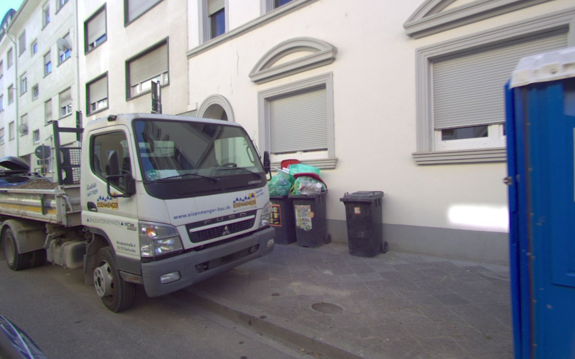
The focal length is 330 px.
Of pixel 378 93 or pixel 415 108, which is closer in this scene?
pixel 415 108

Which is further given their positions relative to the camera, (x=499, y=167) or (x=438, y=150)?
(x=438, y=150)

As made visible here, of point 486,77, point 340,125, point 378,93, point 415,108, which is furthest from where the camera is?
point 340,125

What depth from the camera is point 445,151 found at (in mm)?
5155

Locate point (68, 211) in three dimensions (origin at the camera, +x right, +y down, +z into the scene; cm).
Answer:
(-288, 40, 438)

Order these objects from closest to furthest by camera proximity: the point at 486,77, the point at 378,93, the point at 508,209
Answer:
the point at 508,209, the point at 486,77, the point at 378,93

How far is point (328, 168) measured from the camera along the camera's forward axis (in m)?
6.72

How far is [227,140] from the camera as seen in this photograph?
417 centimetres

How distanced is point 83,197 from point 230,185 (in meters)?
2.19

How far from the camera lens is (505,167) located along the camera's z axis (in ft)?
15.6

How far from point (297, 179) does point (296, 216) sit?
688 mm

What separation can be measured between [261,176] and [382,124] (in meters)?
2.66

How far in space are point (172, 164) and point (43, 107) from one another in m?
21.1

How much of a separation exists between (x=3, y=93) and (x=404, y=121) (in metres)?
34.4

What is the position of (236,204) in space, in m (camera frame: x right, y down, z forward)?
(-0.61, 0.30, 4.00)

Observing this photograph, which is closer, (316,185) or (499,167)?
(499,167)

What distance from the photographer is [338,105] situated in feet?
21.3

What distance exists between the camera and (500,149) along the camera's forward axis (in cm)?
471

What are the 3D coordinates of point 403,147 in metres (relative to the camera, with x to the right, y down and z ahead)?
(1.98, -0.53, 5.67)

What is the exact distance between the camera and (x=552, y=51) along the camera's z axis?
2.02 meters

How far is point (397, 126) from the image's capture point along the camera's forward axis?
18.9 ft

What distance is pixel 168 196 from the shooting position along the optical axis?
331 centimetres

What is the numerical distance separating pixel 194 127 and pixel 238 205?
1801 mm
